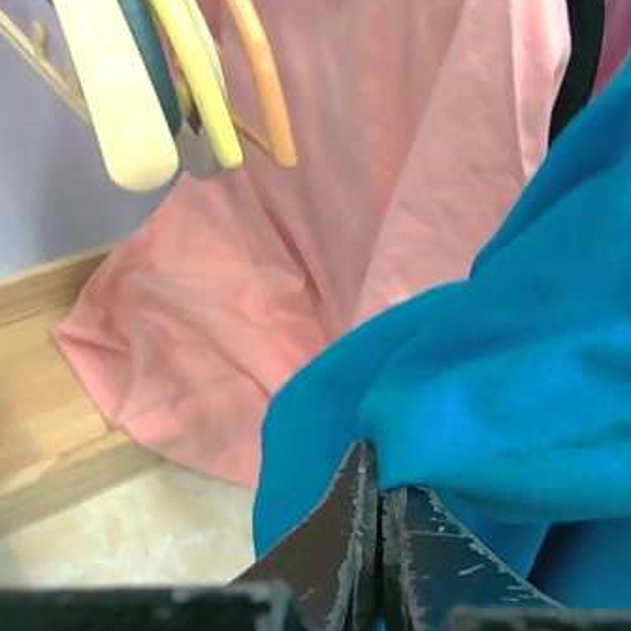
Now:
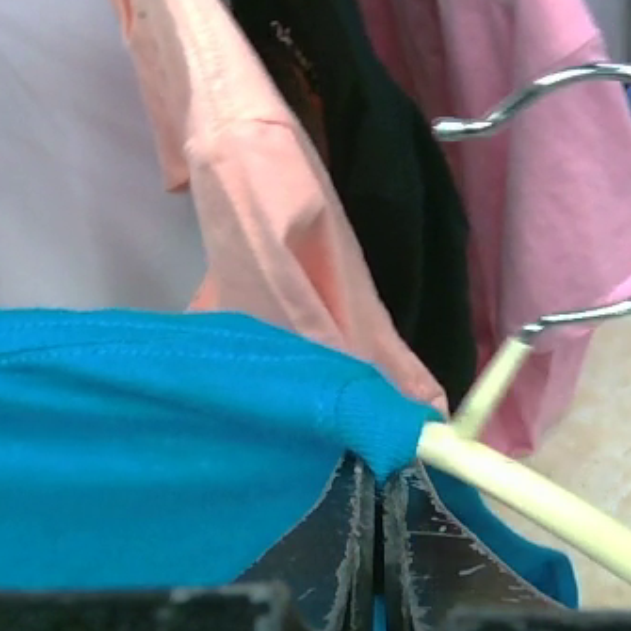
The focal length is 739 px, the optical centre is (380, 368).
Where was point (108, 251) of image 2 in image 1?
[56, 152]
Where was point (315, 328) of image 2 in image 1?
[534, 163]
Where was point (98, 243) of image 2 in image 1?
[49, 141]
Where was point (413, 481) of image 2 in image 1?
on the gripper
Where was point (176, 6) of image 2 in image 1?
out of view
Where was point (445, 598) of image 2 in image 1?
on the gripper
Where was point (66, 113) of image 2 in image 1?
out of view
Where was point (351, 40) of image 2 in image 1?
out of view
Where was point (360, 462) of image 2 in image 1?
on the gripper
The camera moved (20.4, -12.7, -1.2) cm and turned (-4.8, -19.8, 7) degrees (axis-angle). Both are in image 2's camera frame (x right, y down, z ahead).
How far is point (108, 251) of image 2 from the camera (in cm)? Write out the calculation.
In image 1: (56, 152)
Lens distortion: small
Corrected for the turn = (56, 152) rotated by (4.8, 19.8, -7) degrees = (300, 129)
Shift in x = 300 - 108 = 192 px
Pixels from centre = 300 - 380 = -80 px
Depth = (focal length × move right - pixels from centre × move ahead) / shift = (739 × 20.4 - (-80) × (-1.2)) / 192 = (15075.6 - 96) / 192 = 14979.6 / 192 = 78.0 cm
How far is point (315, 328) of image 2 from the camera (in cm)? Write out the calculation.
In image 1: (534, 163)
Lens distortion: small
Corrected for the turn = (534, 163) rotated by (4.8, 19.8, -7) degrees = (806, 21)
Shift in x = 806 - 315 = 491 px
Pixels from centre = 806 - 380 = 426 px
Depth = (focal length × move right - pixels from centre × move ahead) / shift = (739 × 20.4 - 426 × (-1.2)) / 491 = (15075.6 - (-511.2)) / 491 = 15586.8 / 491 = 31.7 cm
